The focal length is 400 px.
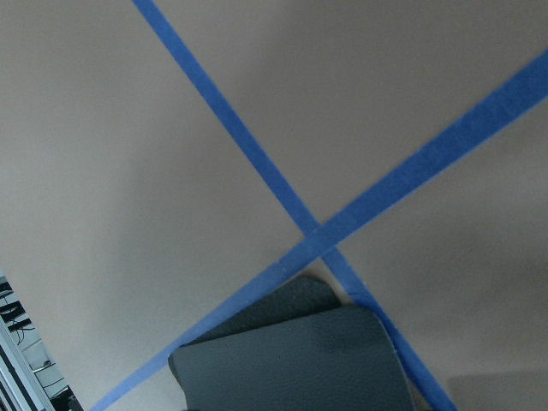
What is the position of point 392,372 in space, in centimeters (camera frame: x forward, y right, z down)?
(16.0, 4.8, 6.8)

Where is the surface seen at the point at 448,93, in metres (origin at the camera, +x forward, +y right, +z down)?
(0.123, 0.054, -0.034)

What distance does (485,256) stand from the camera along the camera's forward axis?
13.0cm

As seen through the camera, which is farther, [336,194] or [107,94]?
[107,94]

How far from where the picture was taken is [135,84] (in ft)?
0.702

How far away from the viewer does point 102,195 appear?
0.270 metres

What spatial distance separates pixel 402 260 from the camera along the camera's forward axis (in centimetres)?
14.8

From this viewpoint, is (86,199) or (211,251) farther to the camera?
(86,199)

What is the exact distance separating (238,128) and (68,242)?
0.223 meters

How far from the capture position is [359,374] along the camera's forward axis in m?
0.169

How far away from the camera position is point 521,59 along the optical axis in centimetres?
10.9

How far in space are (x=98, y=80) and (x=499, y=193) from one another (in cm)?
21.7

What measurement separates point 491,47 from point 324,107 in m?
0.058

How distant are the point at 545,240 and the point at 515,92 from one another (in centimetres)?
4.5

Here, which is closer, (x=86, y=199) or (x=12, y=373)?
(x=86, y=199)

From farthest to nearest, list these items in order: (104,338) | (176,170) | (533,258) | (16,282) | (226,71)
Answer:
(16,282) > (104,338) > (176,170) > (226,71) > (533,258)

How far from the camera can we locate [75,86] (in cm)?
25.0

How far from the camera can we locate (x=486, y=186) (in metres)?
0.124

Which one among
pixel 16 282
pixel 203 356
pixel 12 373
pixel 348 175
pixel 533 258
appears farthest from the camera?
pixel 12 373

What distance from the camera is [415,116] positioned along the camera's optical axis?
0.131 m

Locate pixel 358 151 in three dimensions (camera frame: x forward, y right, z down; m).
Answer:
(0.147, 0.031, -0.020)

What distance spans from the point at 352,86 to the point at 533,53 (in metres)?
0.054

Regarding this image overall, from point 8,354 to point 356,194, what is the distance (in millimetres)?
1016
